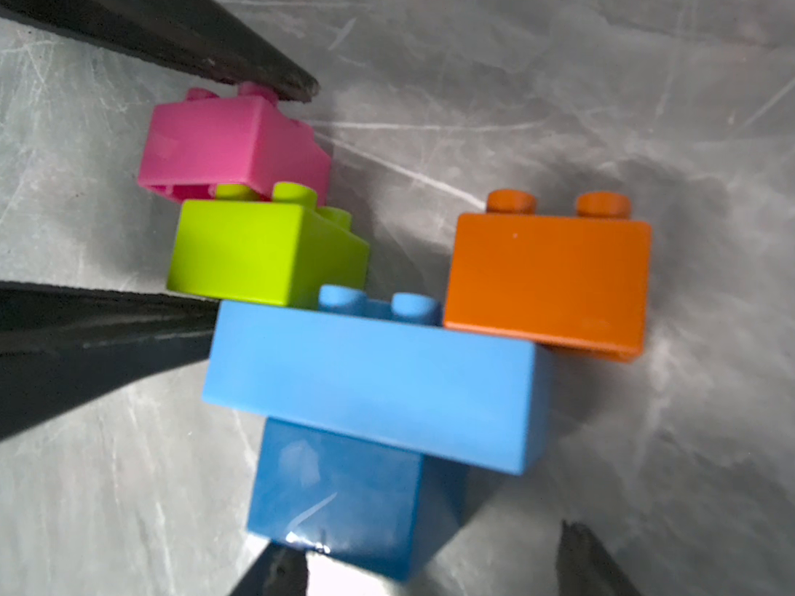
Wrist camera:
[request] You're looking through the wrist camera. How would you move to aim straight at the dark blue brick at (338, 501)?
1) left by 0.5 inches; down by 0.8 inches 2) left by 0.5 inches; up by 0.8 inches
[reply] 2
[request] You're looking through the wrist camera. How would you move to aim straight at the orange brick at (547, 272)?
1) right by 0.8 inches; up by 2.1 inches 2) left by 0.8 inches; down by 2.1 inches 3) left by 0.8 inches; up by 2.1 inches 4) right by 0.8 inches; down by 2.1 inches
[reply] 1
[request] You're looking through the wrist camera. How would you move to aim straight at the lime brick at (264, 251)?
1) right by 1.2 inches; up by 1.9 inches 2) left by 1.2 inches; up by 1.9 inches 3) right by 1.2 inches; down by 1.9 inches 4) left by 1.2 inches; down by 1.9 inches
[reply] 2
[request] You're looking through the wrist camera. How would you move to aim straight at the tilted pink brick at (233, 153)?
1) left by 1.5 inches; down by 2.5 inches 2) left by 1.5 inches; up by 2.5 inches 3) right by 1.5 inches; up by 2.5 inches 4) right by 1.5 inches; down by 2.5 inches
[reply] 2
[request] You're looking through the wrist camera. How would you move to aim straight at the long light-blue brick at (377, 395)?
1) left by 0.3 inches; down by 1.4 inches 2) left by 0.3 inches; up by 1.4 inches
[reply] 2
